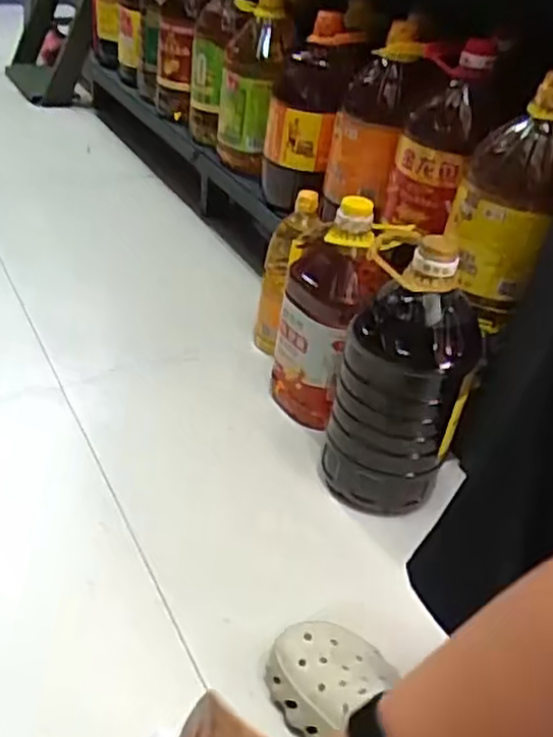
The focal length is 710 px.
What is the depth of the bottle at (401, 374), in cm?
85.1
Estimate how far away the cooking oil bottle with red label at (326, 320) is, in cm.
99.1
